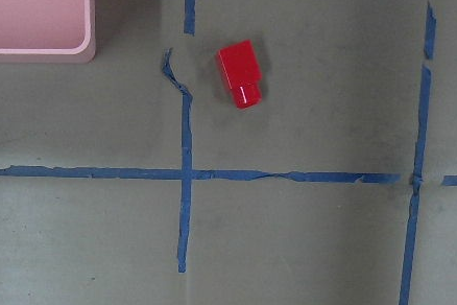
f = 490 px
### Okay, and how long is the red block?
5.8 centimeters

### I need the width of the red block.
3.4 centimeters

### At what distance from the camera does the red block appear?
44.8 centimeters

